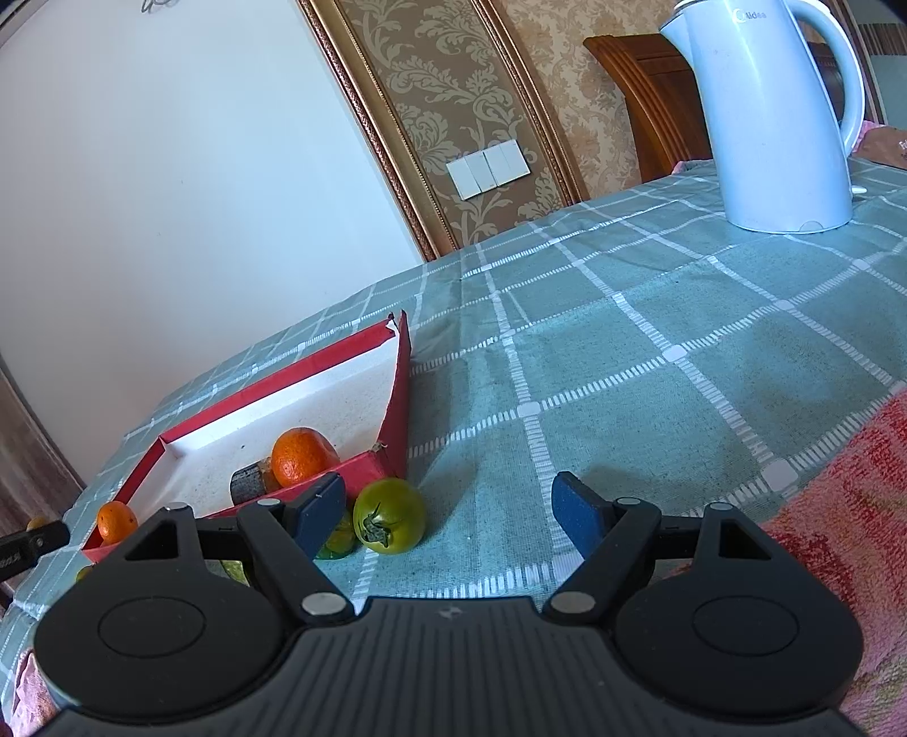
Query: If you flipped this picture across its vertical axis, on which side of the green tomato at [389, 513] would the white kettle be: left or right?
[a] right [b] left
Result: [b] left
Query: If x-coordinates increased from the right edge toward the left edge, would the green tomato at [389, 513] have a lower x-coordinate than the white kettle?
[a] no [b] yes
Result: [a] no
